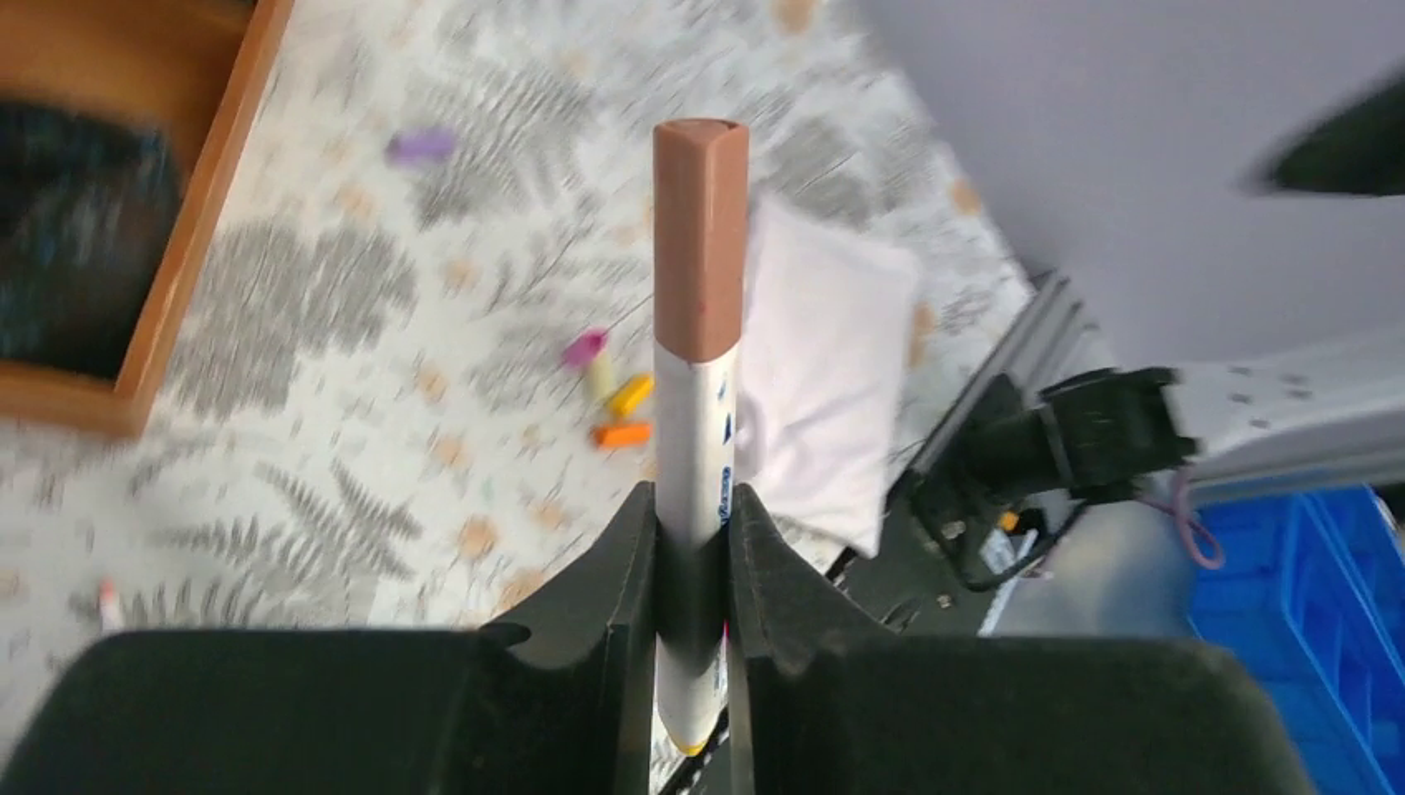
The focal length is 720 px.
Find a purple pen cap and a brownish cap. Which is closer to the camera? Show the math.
Purple pen cap: at (587, 346), depth ≈ 37.1 cm
Brownish cap: at (700, 144), depth ≈ 8.2 cm
Depths: 8.2 < 37.1
Closer: brownish cap
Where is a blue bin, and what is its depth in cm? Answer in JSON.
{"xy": [1284, 605], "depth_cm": 63.8}
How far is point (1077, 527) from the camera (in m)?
0.631
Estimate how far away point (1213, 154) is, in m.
0.636
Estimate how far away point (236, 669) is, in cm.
3.3
